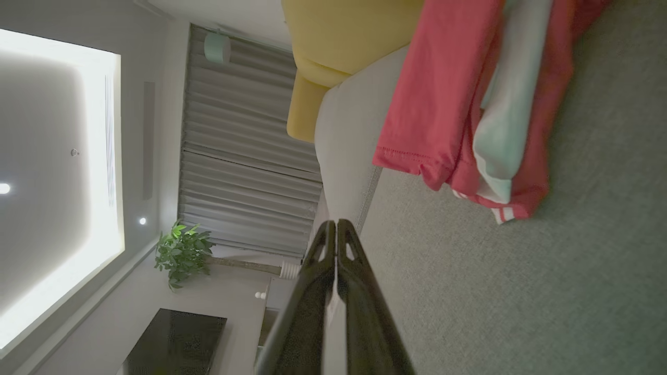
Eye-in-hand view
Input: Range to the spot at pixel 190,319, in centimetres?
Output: 263.9 cm.
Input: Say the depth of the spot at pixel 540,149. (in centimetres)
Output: 12.7 cm.
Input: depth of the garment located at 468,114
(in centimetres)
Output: 14.7 cm.
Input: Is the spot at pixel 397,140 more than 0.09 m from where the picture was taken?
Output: Yes.
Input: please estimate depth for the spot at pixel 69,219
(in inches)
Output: 90.9 in.
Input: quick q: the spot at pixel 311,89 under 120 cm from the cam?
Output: No.
